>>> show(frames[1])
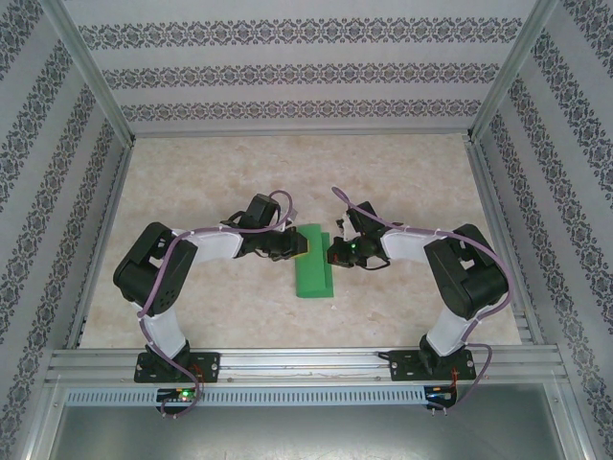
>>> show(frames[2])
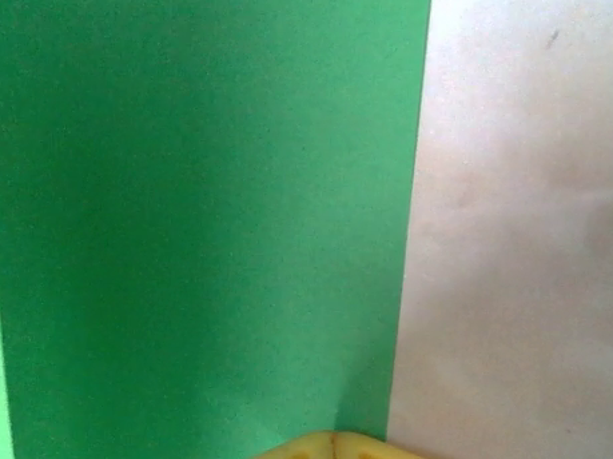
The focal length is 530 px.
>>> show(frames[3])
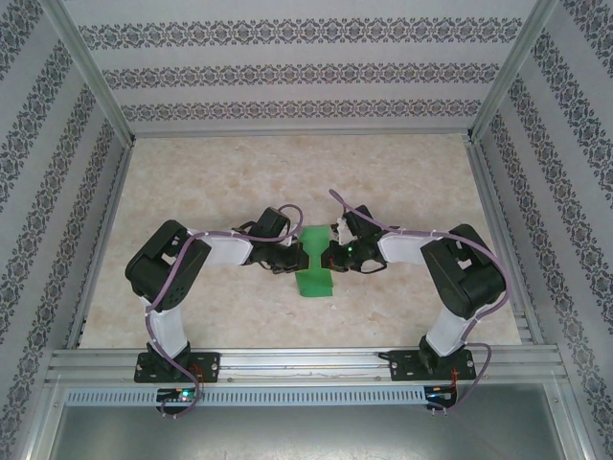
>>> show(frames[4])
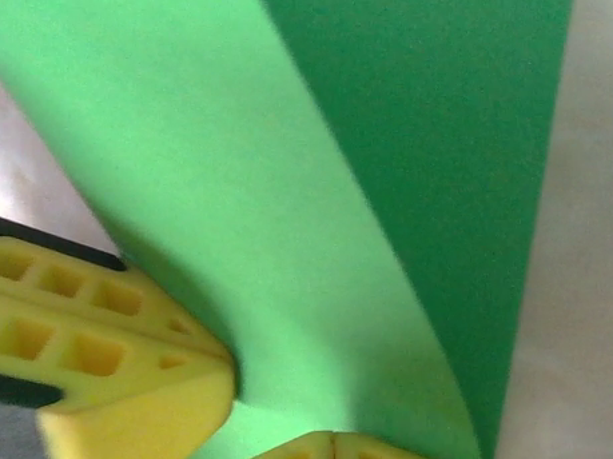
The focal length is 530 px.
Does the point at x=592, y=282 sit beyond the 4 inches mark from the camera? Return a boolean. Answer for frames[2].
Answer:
False
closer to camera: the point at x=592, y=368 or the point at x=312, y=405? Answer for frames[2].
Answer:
The point at x=592, y=368
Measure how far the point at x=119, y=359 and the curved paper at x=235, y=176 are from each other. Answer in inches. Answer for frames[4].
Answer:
1.7 inches
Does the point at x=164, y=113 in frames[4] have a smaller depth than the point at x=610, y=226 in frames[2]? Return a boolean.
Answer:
False
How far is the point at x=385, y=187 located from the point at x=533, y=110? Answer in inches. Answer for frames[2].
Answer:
0.9 inches
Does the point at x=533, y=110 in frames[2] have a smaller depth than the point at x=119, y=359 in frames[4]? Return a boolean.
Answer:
True
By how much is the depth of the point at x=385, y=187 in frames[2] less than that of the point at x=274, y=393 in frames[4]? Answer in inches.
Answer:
1.2 inches
